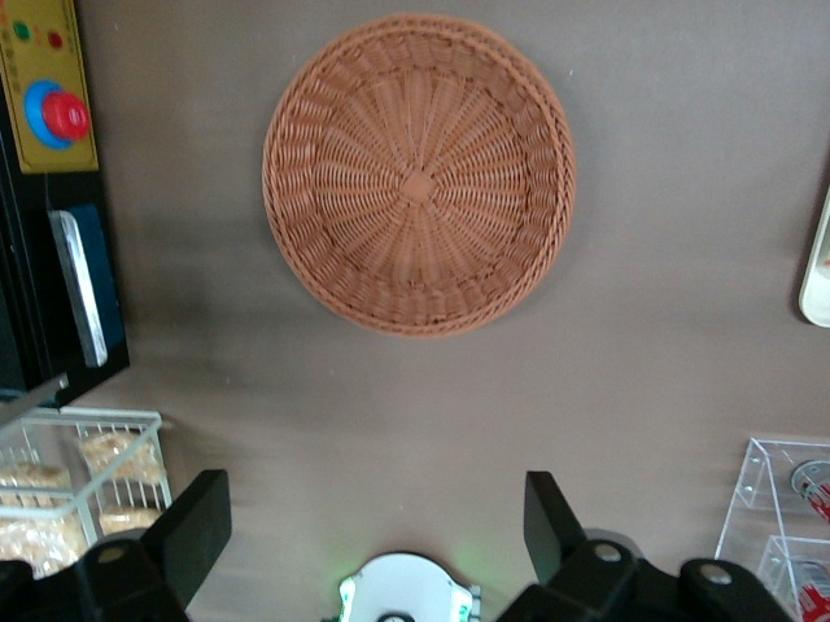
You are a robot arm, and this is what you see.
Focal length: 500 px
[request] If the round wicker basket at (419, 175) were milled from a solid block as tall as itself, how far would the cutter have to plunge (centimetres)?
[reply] 4.5 cm
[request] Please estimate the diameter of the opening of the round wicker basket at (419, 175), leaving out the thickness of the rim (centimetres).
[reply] 27.4 cm
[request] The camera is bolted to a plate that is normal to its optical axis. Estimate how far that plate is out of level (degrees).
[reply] 21 degrees
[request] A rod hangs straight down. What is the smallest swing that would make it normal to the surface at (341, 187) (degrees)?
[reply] 2 degrees
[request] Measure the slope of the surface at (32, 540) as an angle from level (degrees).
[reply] 9 degrees
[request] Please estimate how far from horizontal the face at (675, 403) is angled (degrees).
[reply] 0 degrees
